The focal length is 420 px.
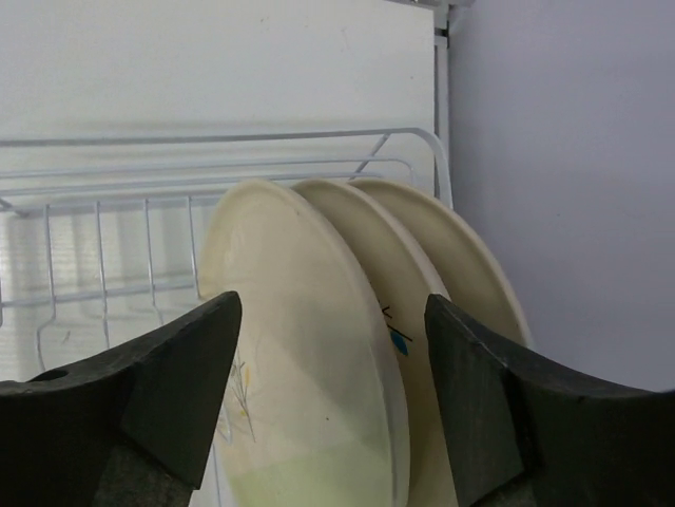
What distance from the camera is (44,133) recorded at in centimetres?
29.1

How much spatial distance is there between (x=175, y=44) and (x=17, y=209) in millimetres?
165

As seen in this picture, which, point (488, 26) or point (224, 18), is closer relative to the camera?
point (224, 18)

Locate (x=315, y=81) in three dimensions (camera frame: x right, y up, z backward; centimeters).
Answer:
(-2.6, 14.2, -34.7)

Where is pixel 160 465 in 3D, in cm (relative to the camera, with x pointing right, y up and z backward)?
(-4.0, -4.6, -8.9)

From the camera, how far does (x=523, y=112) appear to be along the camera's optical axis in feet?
1.084

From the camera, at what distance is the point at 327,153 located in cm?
34.8

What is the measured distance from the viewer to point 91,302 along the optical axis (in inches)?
11.63

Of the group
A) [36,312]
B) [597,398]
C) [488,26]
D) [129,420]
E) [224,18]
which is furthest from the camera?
[488,26]

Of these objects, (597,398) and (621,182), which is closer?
(597,398)

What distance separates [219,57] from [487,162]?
244 mm

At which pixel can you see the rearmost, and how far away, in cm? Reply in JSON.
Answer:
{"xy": [469, 280], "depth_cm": 17.4}

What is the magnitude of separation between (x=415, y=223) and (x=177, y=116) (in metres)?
0.223

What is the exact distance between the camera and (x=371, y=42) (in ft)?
1.191

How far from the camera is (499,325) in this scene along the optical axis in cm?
16.5

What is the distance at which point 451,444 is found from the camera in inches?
4.43

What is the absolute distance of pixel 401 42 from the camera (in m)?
0.371

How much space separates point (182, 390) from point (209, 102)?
0.904 feet
